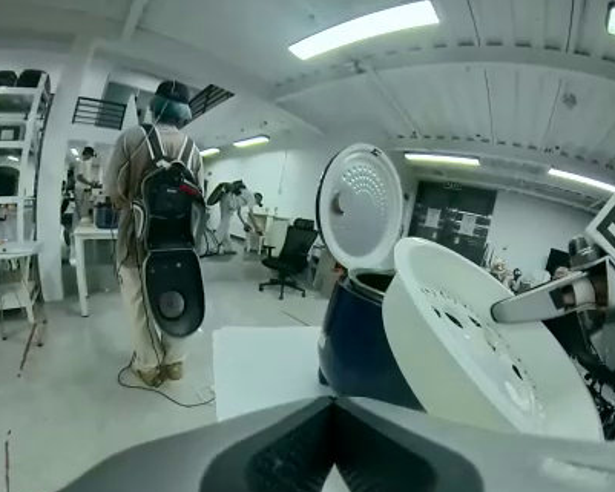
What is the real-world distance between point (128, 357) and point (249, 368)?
1.492 metres

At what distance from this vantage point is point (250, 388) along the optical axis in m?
0.358

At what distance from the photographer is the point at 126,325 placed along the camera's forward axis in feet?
5.355

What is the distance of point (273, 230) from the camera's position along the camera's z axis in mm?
4415

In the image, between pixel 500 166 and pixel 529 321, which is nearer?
pixel 529 321

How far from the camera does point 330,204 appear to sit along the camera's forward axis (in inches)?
16.96

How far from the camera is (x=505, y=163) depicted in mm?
3165

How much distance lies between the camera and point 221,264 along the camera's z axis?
3.824 m

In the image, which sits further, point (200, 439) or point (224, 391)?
point (224, 391)

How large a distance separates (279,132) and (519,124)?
4208 mm

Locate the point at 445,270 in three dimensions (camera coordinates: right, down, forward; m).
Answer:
(0.141, 0.022, 0.212)

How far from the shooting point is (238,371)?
0.399 m

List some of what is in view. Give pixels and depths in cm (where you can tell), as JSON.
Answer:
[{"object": "office chair", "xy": [292, 256], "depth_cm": 331.1}, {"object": "dark backpack", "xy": [169, 233]}]

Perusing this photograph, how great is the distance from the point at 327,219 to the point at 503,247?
5.169 meters

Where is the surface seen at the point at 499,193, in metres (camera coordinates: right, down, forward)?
(3.899, -1.226, 3.909)

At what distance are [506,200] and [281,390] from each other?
548.4 cm

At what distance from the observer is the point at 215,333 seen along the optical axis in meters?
0.523
